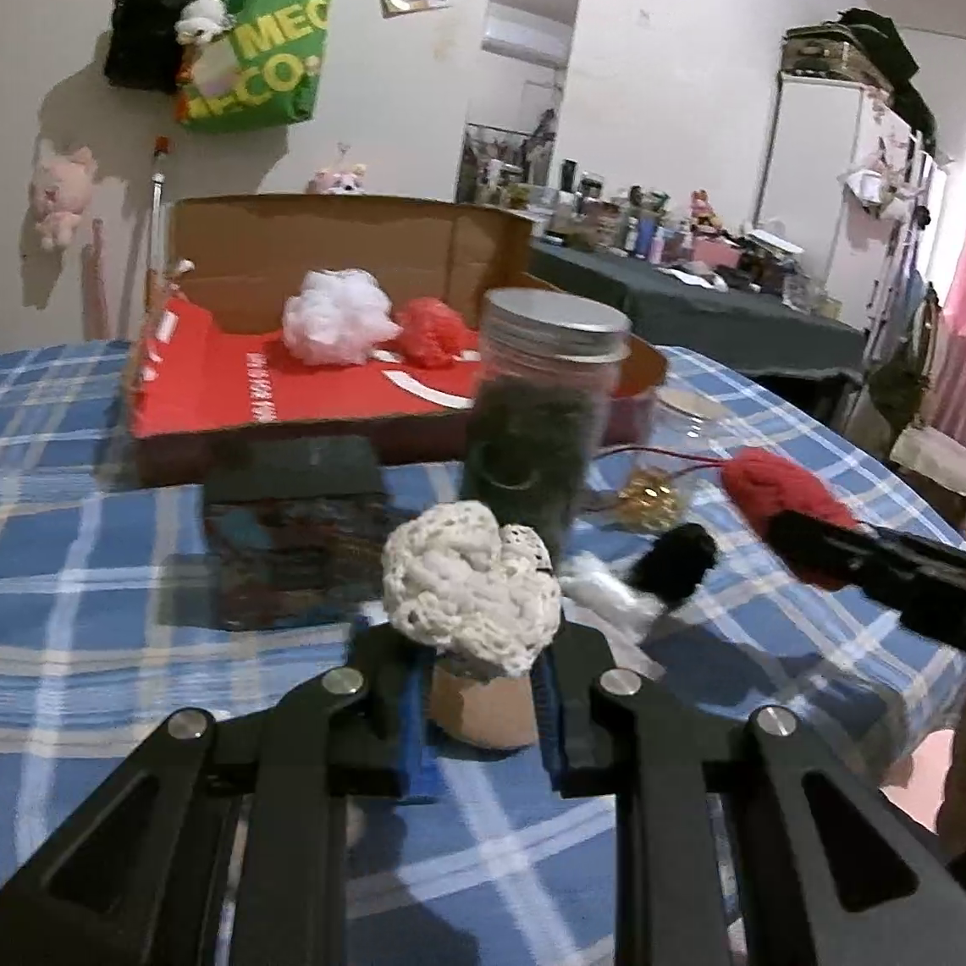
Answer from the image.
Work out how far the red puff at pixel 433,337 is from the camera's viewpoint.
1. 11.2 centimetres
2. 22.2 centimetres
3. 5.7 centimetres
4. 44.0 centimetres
4
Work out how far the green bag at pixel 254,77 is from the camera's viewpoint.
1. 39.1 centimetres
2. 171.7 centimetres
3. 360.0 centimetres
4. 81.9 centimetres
4
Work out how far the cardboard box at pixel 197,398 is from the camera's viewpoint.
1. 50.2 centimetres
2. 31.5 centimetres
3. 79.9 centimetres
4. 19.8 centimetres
2
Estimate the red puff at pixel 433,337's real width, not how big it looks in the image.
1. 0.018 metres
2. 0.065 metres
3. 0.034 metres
2
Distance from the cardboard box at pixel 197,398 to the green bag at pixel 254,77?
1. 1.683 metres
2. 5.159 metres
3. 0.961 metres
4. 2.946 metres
3
